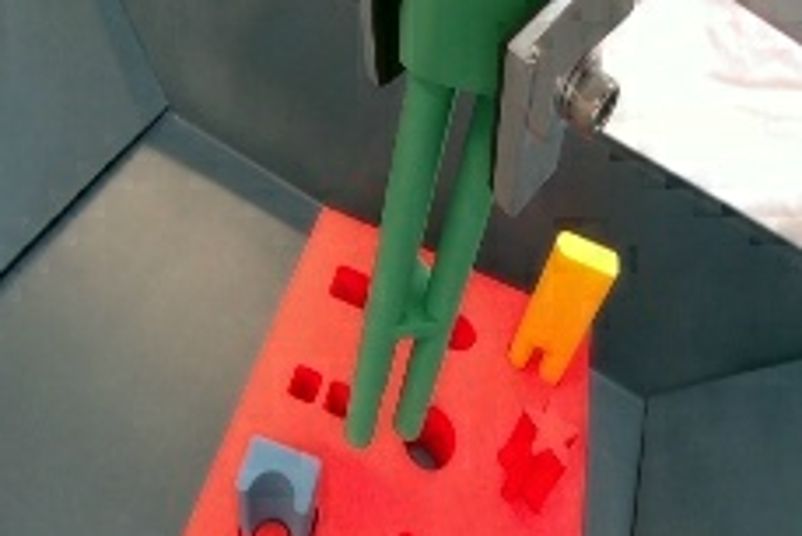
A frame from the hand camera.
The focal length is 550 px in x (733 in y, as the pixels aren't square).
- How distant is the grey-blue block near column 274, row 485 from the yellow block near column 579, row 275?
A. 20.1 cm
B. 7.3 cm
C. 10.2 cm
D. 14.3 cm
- A
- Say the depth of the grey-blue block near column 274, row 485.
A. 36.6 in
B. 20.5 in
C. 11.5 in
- C
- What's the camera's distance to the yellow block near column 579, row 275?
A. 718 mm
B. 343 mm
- B
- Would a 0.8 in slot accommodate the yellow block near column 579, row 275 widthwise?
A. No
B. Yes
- A
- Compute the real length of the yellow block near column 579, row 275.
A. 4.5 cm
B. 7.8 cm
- B
